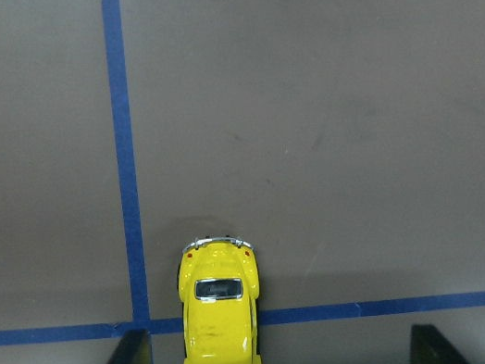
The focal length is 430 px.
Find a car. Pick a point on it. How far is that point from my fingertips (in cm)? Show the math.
Where the fingertips would meet: at (277, 339), depth ≈ 16.0 cm
Car: at (217, 273), depth ≈ 24.0 cm
Ahead = object depth − fingertip depth = 24.0 − 16.0 = 8.0 cm
Right of the fingertips ≈ -2.8 cm
Down from the fingertips ≈ -0.7 cm
Distance = √(ahead² + right² + down²) = √(8.0² + (-2.8)² + (-0.7)²) = 8.5 cm
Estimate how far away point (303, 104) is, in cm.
25.4
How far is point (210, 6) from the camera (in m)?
0.244
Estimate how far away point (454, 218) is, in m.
0.268
